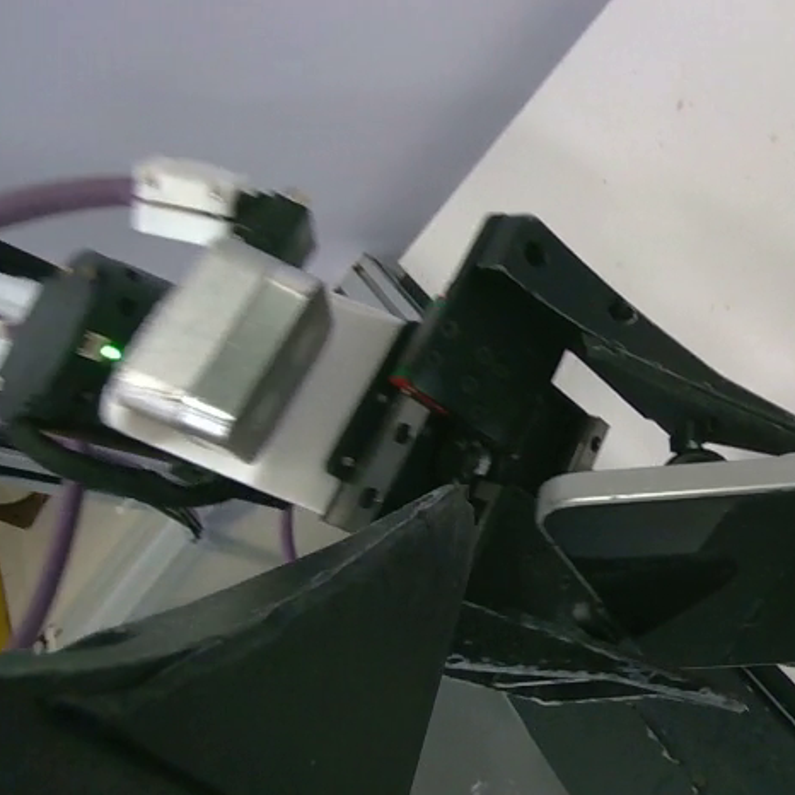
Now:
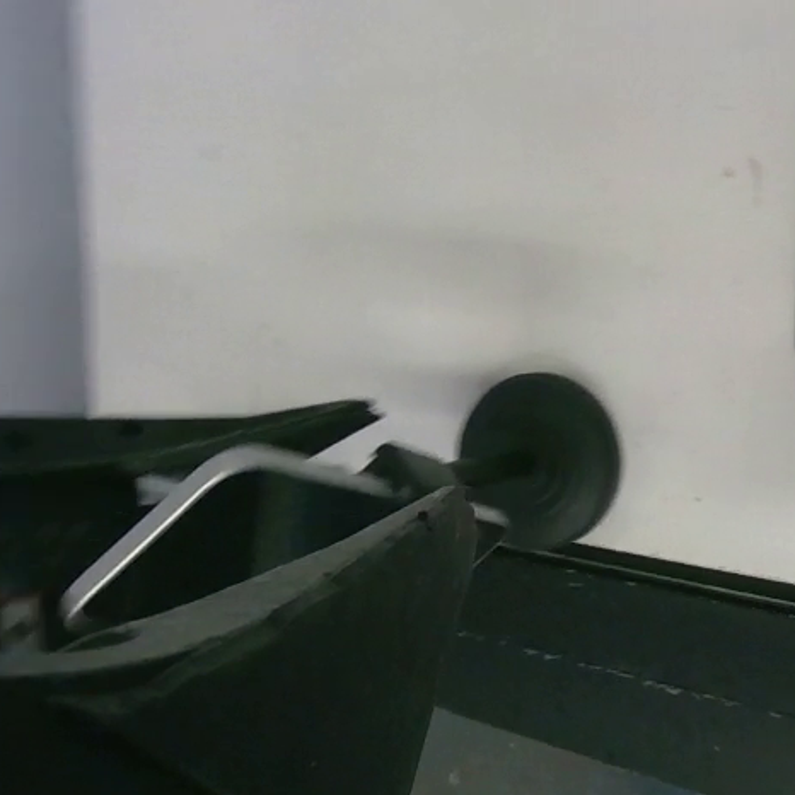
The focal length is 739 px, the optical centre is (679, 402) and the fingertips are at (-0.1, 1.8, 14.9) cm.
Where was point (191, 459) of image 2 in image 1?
[636, 366]
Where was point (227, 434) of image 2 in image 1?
[692, 379]
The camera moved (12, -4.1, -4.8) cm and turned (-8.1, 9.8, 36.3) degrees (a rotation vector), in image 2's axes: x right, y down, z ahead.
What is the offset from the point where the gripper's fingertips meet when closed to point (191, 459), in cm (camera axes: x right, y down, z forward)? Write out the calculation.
Match in image 1: (636, 366)
Lens distortion: small
Without the rotation = (636, 366) rotated by (8.1, -9.8, -36.3) degrees = (467, 338)
Parallax in x = 467 - 191 = 276 px
Pixels from centre = 467 - 679 = -212 px
Depth = (focal length · move right - pixels from centre · move ahead) / parallax = (739 · 12 - (-212) · (-4.8)) / 276 = (8868 - 1017.6) / 276 = 7850.4 / 276 = 28.4 cm
Right of the camera ≈ -18.6 cm
Down from the camera ≈ 2.3 cm
From the fingertips = (right, down, depth) - fingertips = (-18.6, 2.3, 28.4) - (-0.1, 1.8, 14.9) = (-18.5, 0.5, 13.5) cm
Between the fingers? no
